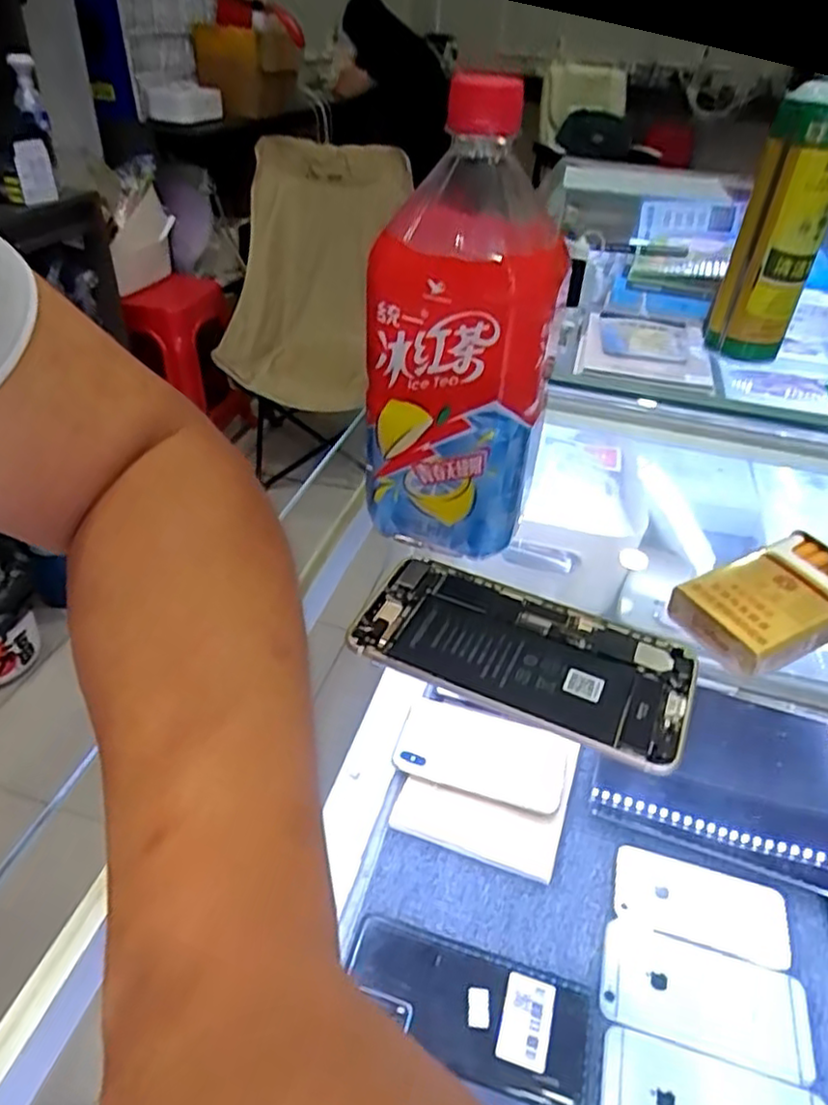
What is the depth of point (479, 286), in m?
0.306
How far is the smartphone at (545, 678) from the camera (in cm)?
33.0
